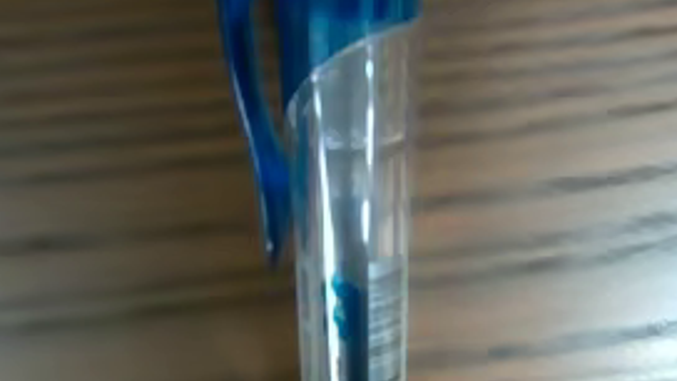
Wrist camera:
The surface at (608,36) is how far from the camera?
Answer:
I'd say 0.075 m.
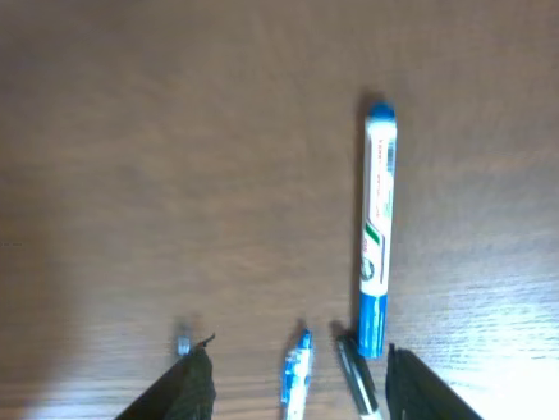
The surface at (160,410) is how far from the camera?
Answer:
I'd say 0.065 m.
